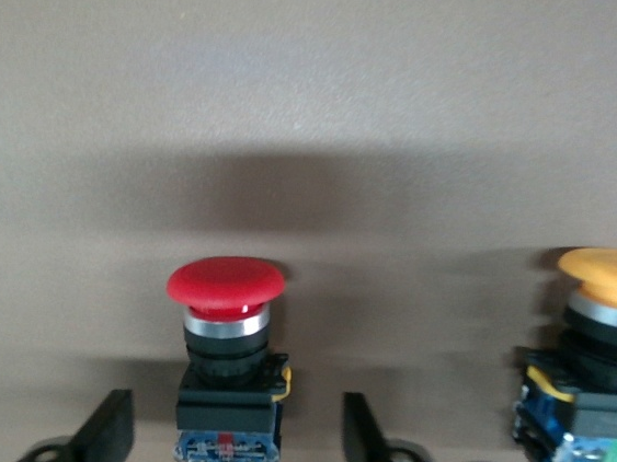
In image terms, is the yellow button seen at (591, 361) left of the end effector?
nope
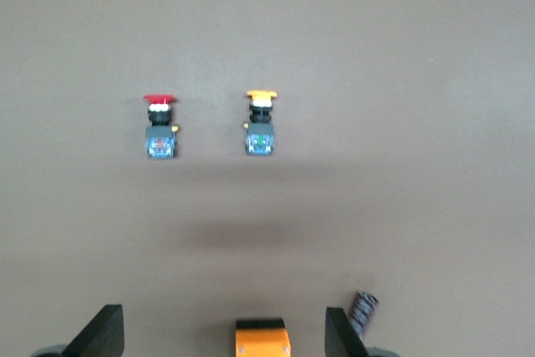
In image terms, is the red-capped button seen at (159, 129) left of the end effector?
yep
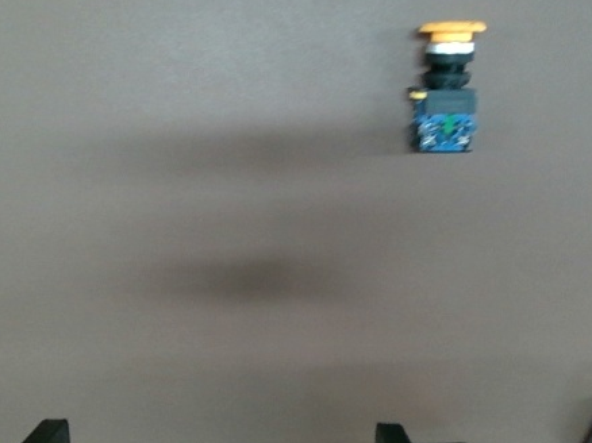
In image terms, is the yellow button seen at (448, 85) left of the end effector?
nope
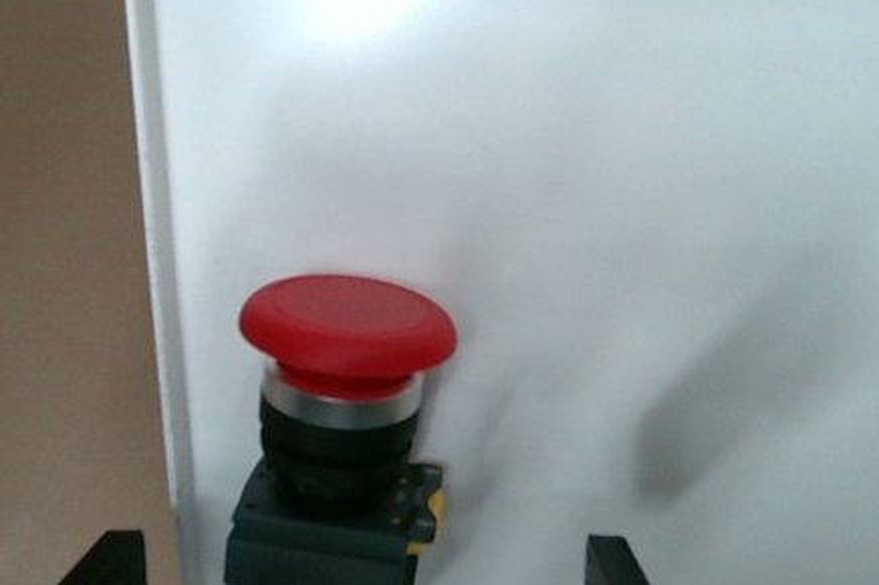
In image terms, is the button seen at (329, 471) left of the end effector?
yep
